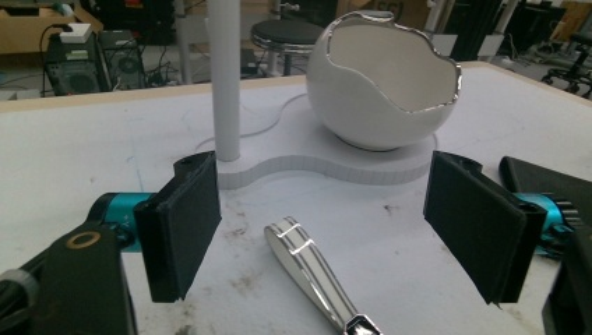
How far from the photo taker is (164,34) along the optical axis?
7.534ft

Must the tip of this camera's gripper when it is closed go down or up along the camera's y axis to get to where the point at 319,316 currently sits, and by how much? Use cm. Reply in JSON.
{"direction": "down", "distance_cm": 7.5}

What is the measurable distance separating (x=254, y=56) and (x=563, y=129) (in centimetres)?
203.9

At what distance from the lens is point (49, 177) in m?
0.231

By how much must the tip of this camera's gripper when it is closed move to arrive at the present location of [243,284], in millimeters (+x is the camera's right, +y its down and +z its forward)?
(-41, 61, 65)

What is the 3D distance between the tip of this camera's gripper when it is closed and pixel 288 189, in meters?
0.137

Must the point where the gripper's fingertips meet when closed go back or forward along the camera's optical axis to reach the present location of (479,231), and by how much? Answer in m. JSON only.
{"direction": "back", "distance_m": 0.035}

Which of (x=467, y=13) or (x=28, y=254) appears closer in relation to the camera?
(x=28, y=254)

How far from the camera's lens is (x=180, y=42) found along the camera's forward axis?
5.462 feet

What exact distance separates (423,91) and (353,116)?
10.5 cm

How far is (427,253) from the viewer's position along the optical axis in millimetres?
211

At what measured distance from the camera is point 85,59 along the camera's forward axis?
1171 millimetres

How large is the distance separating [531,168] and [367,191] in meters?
0.164

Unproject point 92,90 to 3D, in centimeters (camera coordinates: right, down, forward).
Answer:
(-83.2, -31.8, 123.0)

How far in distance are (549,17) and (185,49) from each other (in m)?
3.564

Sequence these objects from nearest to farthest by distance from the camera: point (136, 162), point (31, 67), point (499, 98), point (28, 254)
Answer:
point (28, 254), point (136, 162), point (499, 98), point (31, 67)

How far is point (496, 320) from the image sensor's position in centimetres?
17.7

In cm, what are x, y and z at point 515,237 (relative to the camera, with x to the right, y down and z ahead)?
(4.9, 1.6, 6.7)

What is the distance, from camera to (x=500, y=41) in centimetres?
235.8

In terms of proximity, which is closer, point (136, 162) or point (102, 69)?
point (136, 162)

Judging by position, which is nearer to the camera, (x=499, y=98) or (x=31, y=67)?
(x=499, y=98)

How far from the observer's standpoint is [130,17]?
2.207 metres

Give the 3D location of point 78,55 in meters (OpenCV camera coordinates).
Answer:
(-0.859, -0.445, 1.187)

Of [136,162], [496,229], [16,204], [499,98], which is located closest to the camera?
[496,229]

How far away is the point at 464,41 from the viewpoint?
1330 mm

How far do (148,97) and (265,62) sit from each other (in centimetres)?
190.6

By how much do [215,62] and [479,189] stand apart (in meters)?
0.180
